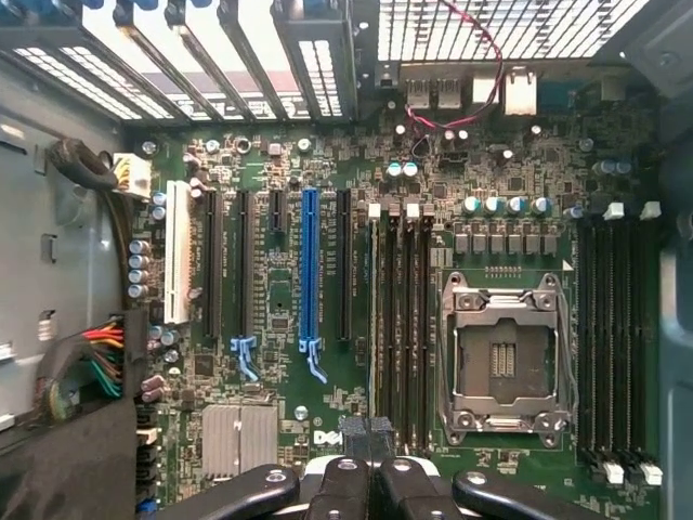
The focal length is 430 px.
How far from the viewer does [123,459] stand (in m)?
0.231

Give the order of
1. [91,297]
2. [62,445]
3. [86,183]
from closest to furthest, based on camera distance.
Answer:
[62,445]
[86,183]
[91,297]

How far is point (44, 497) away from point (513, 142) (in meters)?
0.297

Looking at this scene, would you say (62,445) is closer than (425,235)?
Yes

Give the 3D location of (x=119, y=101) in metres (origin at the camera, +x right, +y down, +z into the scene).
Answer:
(-0.125, -0.091, 0.234)

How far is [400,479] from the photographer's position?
0.103 metres

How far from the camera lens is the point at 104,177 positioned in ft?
0.740

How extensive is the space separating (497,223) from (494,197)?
17mm

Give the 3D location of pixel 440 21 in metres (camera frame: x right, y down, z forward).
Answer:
(0.043, -0.110, 0.190)

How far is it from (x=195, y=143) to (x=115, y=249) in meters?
0.084

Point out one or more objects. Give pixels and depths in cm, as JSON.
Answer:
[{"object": "empty processor socket", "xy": [504, 364], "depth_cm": 25.4}]

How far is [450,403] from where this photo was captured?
25.3 centimetres

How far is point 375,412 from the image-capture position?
0.840ft

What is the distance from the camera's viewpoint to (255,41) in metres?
0.174

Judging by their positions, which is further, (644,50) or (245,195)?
(245,195)

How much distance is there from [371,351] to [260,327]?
7.1 cm

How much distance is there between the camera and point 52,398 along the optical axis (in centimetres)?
19.8

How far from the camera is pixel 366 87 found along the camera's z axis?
249 mm
